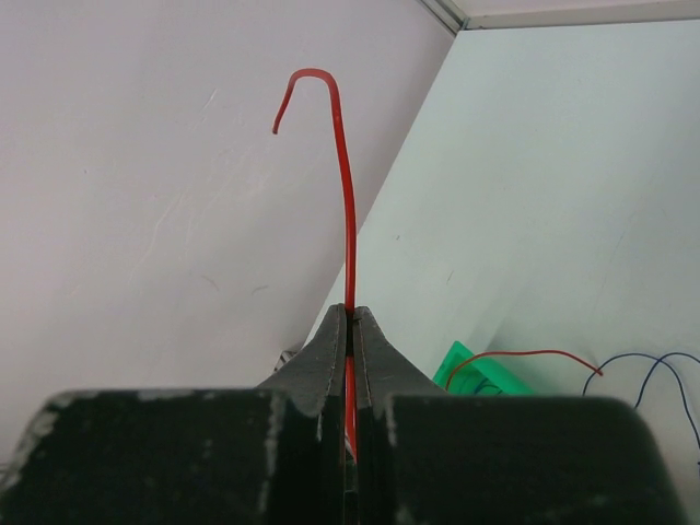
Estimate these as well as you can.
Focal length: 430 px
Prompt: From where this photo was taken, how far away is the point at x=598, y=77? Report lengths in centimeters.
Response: 53.8 centimeters

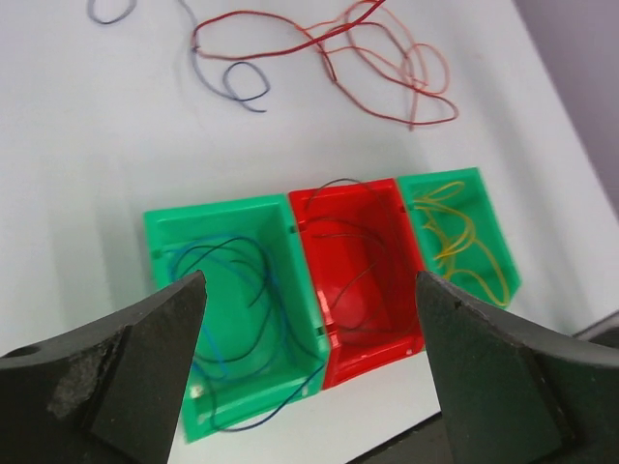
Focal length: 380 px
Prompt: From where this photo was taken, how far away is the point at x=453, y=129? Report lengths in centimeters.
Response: 55.1 centimeters

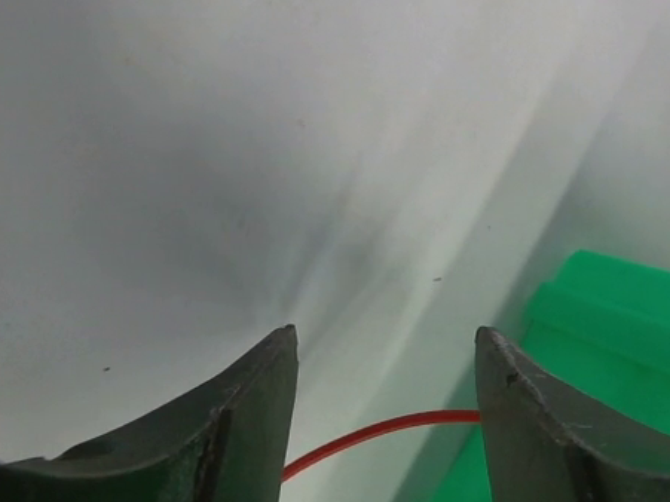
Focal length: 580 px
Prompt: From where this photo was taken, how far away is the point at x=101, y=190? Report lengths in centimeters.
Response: 13.3 centimeters

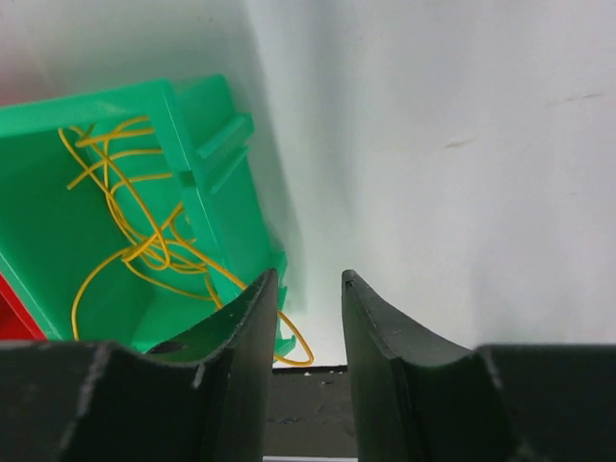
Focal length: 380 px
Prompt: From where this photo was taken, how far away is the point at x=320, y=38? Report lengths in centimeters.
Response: 17.9 centimeters

